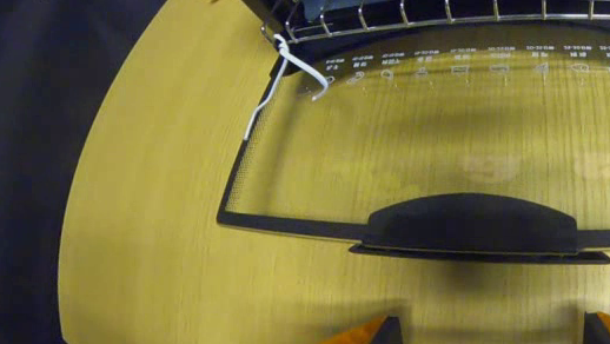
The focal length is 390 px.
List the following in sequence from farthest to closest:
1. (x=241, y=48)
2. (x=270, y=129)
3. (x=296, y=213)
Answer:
(x=241, y=48) > (x=270, y=129) > (x=296, y=213)

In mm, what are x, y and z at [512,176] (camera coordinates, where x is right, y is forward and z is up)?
(104, 174, -3)

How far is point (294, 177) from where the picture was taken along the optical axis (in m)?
0.251

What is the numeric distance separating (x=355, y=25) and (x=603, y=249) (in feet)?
0.650

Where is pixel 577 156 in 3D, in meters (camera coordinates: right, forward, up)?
(0.135, 0.158, 0.010)

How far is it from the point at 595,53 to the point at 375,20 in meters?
0.137

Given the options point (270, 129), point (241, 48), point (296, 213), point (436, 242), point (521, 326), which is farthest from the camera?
point (241, 48)

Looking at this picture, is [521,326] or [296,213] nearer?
[521,326]

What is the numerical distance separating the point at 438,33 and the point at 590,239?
18.3 centimetres

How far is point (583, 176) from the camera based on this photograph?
0.153 metres

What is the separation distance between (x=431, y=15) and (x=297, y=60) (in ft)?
0.302

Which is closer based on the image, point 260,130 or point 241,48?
point 260,130

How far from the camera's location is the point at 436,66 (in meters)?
0.227

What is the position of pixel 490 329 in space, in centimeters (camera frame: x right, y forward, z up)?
(8.0, 15.4, -8.7)

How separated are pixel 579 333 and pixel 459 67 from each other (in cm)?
18.8

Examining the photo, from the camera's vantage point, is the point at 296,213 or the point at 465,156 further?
the point at 296,213

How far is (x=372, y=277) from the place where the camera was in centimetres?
19.7

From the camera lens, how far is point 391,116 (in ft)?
0.751

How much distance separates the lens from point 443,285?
175 millimetres

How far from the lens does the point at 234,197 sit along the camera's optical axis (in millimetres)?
276

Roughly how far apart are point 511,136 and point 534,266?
0.268ft

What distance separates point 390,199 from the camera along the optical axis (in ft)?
0.678

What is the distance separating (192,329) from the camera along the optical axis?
0.860 feet
